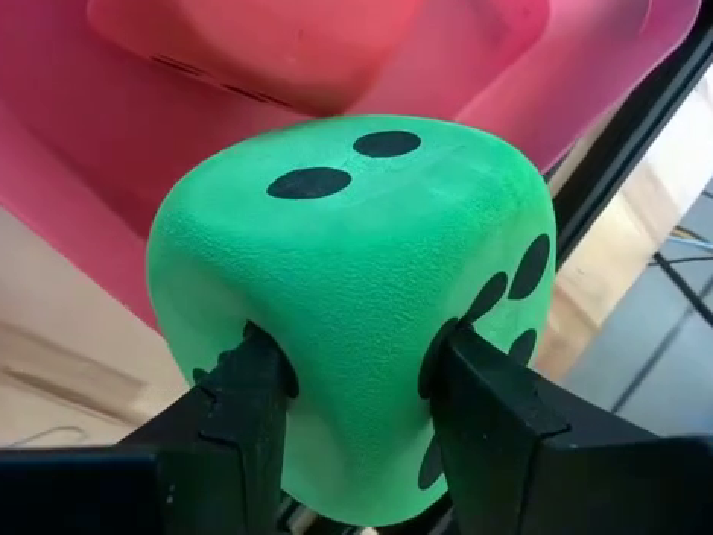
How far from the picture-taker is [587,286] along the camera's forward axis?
354 millimetres

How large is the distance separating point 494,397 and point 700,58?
0.339 m

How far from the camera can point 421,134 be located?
0.117 m

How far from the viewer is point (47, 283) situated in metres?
0.191

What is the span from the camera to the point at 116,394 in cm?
22.2

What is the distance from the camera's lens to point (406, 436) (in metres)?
0.093

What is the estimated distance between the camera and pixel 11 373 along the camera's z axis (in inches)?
7.70

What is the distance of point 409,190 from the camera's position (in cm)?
9.6

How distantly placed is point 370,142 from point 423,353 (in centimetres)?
5.2

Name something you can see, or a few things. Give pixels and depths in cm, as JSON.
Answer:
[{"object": "green die", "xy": [351, 289], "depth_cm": 8.2}, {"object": "pink tray", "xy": [31, 145], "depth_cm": 17.1}]

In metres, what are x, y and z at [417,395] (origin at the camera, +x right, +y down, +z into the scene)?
(0.011, 0.023, 0.091)

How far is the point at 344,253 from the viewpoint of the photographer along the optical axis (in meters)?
0.083

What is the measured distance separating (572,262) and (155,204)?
261 mm

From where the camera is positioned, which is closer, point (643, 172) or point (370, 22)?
point (370, 22)

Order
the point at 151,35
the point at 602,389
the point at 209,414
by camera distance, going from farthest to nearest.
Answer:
the point at 602,389, the point at 151,35, the point at 209,414

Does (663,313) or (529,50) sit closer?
(529,50)

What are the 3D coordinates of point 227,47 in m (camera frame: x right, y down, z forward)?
(-0.032, -0.055, 0.121)
